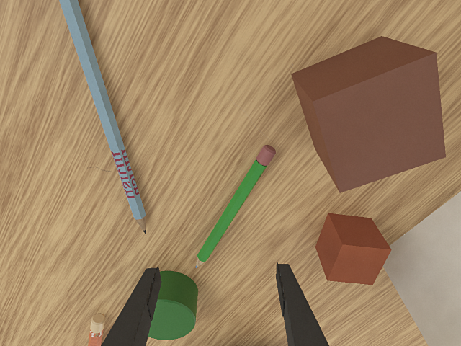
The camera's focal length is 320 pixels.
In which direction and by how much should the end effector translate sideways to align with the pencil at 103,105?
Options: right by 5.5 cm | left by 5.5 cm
left by 5.5 cm
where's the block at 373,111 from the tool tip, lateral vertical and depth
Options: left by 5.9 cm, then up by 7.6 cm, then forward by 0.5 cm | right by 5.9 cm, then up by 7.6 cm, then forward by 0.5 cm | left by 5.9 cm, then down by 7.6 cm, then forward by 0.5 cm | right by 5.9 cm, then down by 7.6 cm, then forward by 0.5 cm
right by 5.9 cm, then up by 7.6 cm, then forward by 0.5 cm
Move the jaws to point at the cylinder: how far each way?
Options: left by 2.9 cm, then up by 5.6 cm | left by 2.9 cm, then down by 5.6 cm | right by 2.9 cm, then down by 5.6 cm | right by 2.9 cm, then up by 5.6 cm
left by 2.9 cm, then down by 5.6 cm
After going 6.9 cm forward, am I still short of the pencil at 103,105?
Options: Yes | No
No
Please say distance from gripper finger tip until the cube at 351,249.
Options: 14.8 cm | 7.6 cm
7.6 cm
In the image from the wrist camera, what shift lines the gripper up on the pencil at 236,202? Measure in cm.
right by 0.9 cm, then up by 1.1 cm
